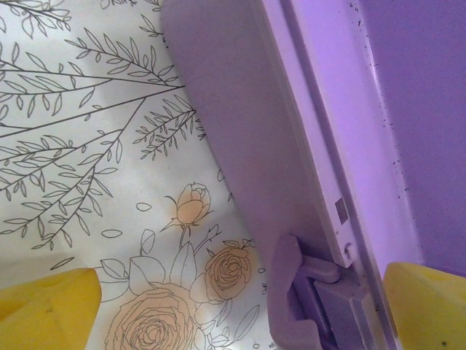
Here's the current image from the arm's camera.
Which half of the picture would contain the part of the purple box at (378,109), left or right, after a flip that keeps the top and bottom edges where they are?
left
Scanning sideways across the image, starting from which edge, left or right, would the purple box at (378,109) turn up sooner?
right
